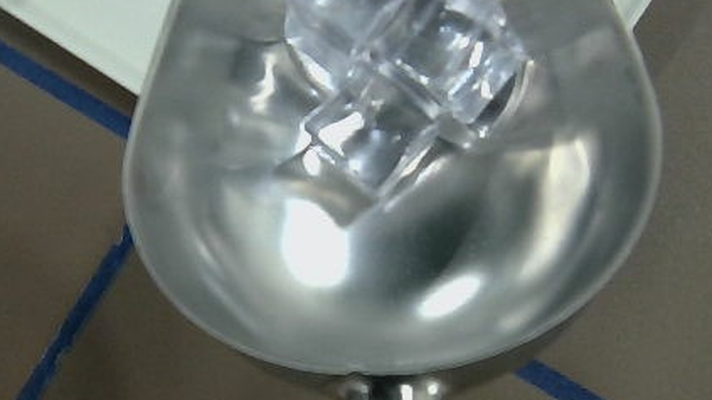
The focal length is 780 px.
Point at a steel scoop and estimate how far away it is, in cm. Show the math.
Pixel: (413, 293)
Edge pixels: (124, 169), (569, 319)
Size in the image = √((569 − 124)² + (319 − 169)²) = 470 px
Physical size ≈ 8.7 cm
Distance from the camera = focal length × physical size ÷ size in the image = 780 × 8.7 ÷ 470 = 14.4 cm
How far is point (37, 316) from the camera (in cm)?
35.5
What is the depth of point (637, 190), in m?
0.154
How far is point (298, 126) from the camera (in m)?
0.160
